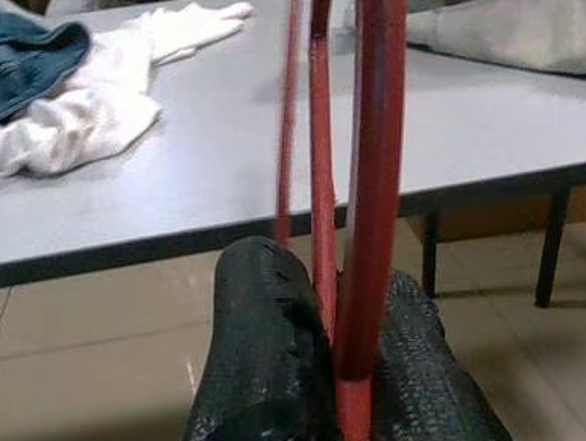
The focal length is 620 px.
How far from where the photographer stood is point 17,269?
1.073 feet

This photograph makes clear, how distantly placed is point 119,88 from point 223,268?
466mm

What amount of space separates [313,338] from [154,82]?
543mm

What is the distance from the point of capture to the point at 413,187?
13.96 inches

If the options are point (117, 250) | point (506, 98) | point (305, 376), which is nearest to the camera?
point (305, 376)

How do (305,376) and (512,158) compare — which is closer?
(305,376)

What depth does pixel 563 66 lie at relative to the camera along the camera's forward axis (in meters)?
0.481

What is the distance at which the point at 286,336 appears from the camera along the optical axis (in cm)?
6.5

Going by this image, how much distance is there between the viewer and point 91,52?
0.610 meters

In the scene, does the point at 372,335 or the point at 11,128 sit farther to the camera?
the point at 11,128

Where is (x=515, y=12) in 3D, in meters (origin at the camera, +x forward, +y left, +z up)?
(0.523, -0.188, 0.175)

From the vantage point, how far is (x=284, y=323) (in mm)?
67

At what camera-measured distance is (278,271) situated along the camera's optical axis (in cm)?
8.1

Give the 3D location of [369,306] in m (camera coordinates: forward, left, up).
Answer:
(0.061, -0.008, -0.009)

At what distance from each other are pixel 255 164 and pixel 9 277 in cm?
16.3

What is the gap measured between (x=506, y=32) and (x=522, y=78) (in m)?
0.056

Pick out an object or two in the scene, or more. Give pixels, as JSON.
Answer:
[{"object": "red wire hanger", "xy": [375, 96]}]

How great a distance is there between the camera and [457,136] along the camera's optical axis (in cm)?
41.1
